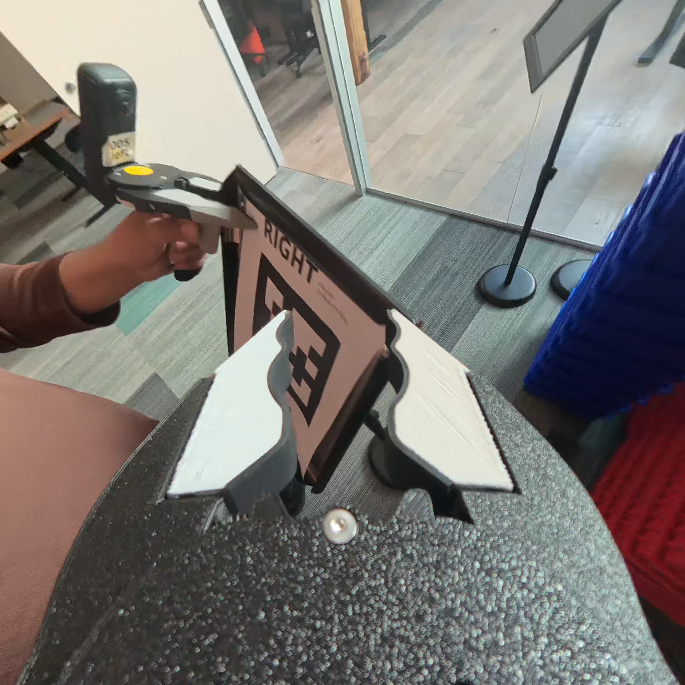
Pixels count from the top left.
depth at the spot at pixel (536, 138): 180 centimeters
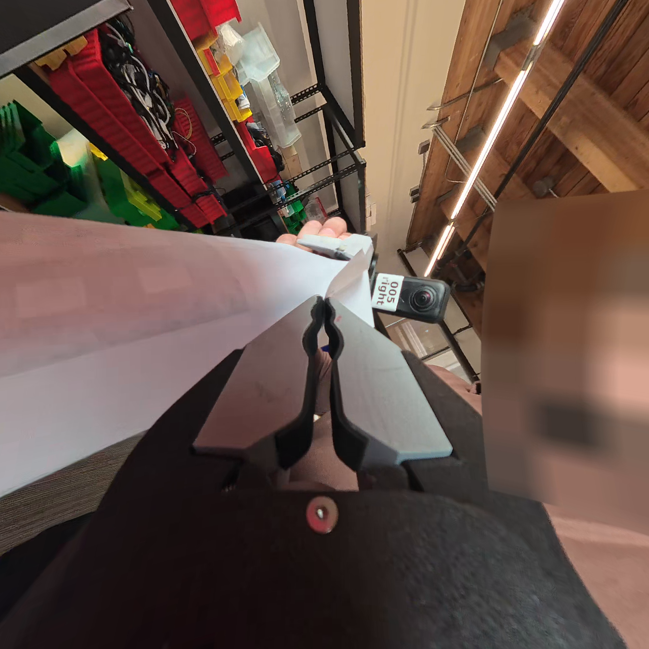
depth at the spot at pixel (441, 21): 189 centimeters
